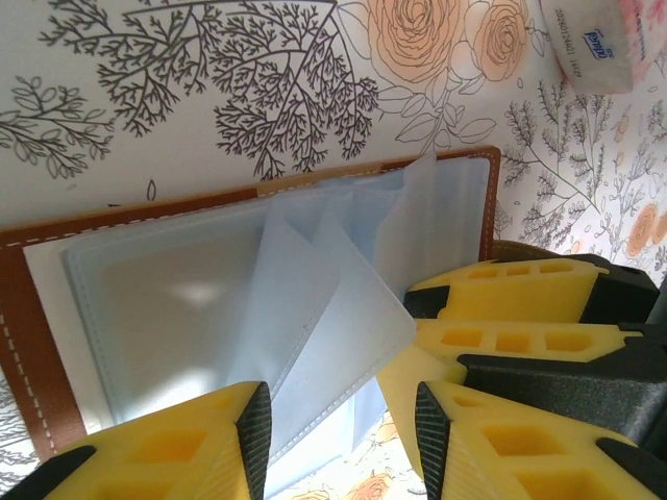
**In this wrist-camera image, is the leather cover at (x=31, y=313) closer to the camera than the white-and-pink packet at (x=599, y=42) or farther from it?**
Closer

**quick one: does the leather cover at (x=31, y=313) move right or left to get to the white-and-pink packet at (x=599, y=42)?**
Right

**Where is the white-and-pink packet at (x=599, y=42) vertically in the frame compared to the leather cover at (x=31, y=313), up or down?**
Up

